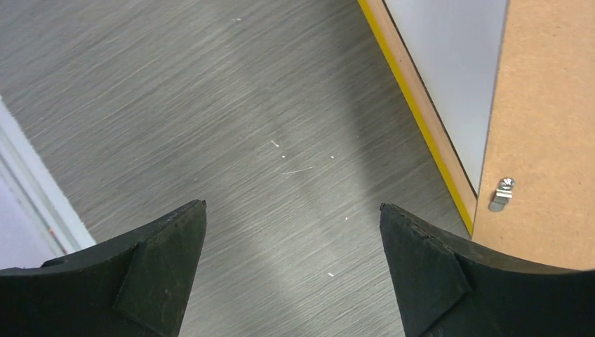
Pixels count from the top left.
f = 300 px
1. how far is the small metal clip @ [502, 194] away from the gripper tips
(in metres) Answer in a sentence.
The straight-line distance between the gripper tips and the small metal clip @ [502, 194] is 0.115m.
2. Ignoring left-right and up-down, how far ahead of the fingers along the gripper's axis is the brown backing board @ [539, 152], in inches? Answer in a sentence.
The axial distance from the jaws to the brown backing board @ [539, 152] is 0.8in.
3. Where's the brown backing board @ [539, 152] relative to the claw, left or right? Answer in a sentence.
To center on the brown backing board @ [539, 152], the arm must translate right.
